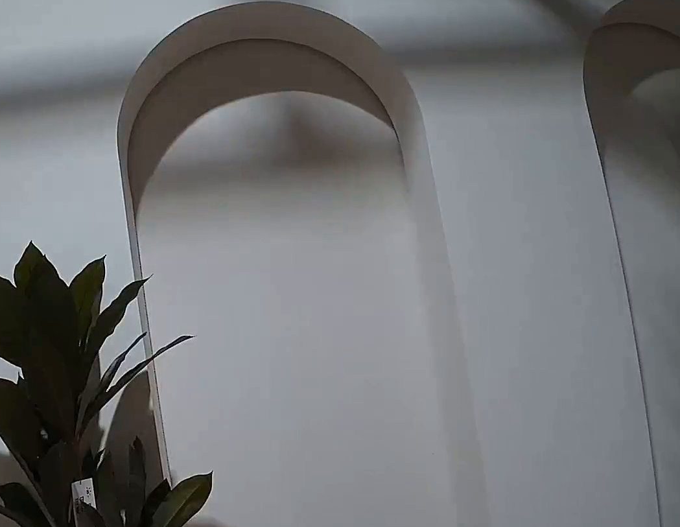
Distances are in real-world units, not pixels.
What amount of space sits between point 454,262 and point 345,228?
33.5 centimetres

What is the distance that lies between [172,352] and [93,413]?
41.1cm

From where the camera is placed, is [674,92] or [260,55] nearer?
[260,55]

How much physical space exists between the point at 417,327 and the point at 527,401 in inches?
14.36

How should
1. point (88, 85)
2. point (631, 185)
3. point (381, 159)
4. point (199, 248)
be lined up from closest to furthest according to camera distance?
point (88, 85), point (199, 248), point (381, 159), point (631, 185)

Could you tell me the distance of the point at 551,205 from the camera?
1.782 meters

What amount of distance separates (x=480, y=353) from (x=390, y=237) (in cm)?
43.3

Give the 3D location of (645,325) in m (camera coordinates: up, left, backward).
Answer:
(-0.171, -0.943, -1.984)

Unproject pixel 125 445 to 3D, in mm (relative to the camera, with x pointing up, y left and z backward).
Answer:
(-417, 502, -1406)

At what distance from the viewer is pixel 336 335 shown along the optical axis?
1.773 meters

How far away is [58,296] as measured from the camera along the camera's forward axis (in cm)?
117.1

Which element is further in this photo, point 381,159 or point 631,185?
point 631,185

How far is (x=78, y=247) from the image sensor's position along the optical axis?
1493 mm

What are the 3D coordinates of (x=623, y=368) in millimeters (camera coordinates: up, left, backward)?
(-265, -765, -1719)

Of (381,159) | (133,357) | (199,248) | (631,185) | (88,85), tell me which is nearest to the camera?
(133,357)

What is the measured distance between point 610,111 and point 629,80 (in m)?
0.145

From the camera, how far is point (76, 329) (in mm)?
1200

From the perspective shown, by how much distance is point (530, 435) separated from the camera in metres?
1.622

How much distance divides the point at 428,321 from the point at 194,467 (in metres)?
0.774

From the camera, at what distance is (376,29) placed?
179.5 cm

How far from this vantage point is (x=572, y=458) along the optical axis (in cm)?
163.1

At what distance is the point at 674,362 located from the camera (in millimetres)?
1977
